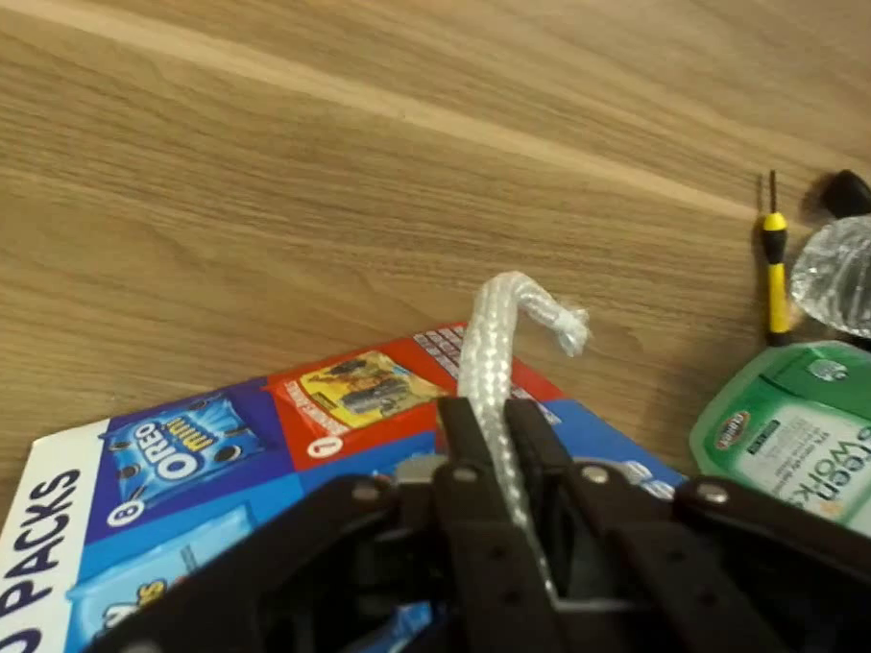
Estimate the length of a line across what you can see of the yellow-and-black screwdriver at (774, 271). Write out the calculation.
Physical size ≈ 10.5 cm
Opposite edges: (772, 170), (777, 345)
Apparent size = √((777 - 772)² + (345 - 170)²) = 175 px
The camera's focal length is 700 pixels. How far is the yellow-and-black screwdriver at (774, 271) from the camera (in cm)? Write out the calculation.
Depth = focal length · physical size / apparent size = 700 · 10.5 / 175 = 42.0 cm
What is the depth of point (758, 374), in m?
0.414
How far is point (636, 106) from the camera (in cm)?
36.4
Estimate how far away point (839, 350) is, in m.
0.401
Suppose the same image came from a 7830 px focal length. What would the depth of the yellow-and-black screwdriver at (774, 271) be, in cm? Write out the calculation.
Depth = focal length · physical size / apparent size = 7830 · 10.5 / 175 = 469.8 cm
